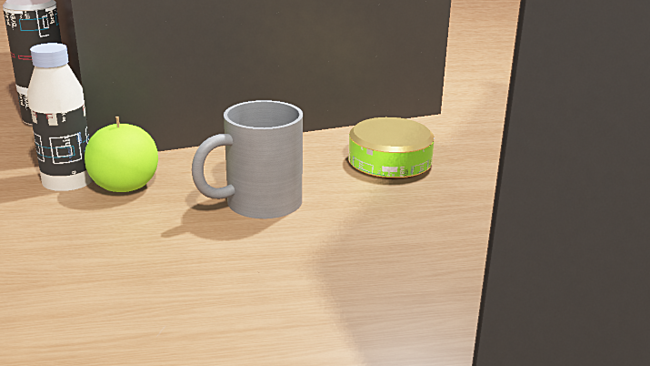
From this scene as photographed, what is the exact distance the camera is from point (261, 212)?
67.6 cm

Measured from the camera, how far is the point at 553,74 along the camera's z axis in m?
0.279

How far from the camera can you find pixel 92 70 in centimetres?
74.5

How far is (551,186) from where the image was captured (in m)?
0.296

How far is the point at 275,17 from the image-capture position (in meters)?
0.791

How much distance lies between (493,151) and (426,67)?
132 millimetres

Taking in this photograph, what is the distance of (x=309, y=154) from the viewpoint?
31.71 inches

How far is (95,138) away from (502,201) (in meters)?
0.478

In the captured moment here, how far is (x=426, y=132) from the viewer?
0.773 meters

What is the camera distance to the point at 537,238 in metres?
0.307

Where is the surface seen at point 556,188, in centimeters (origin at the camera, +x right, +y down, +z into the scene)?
(8.9, 0.2, 29.5)

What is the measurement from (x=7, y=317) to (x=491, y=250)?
372 mm

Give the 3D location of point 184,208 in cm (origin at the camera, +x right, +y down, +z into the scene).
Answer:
(-12.6, 2.3, 69.2)

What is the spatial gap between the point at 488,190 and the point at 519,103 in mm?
457

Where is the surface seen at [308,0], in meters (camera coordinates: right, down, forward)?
(-0.017, -0.186, 0.797)

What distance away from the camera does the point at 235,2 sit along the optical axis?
0.769m
